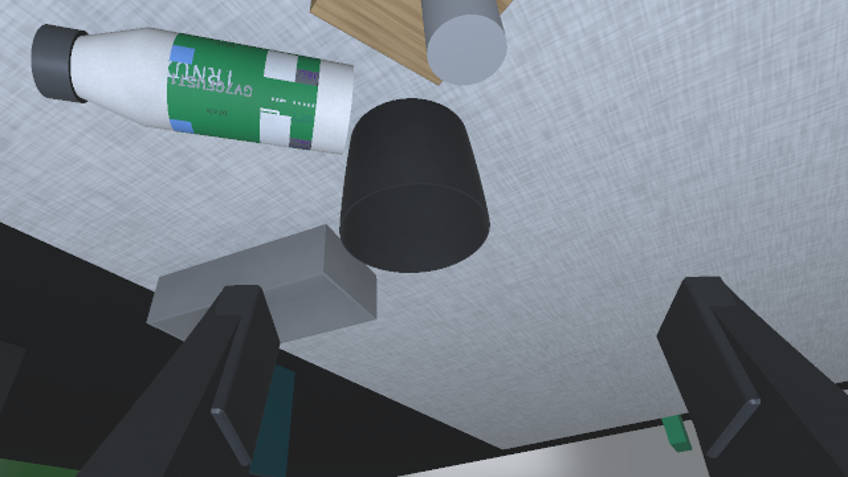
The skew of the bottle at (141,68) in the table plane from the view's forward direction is 72 deg.
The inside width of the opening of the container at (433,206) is 7.4 centimetres.
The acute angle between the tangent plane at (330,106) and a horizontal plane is 42 deg.
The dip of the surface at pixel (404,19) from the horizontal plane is 0 deg.
